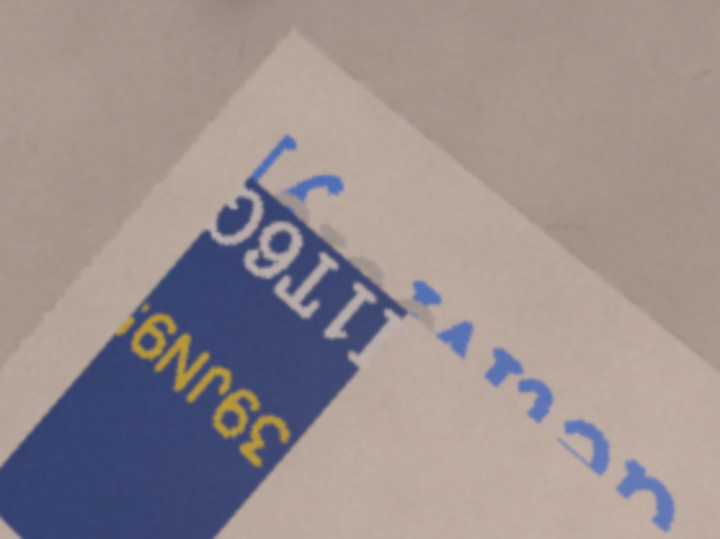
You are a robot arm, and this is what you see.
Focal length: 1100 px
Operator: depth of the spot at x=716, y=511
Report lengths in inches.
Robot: 4.6 in
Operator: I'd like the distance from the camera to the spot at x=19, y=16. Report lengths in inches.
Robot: 9.6 in
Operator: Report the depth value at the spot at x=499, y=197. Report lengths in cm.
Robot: 13.0 cm
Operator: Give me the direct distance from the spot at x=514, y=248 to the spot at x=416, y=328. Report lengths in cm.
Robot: 1.5 cm
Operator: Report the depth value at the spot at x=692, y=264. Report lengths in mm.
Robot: 197 mm
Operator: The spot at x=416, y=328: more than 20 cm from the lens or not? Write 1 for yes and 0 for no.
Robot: 0
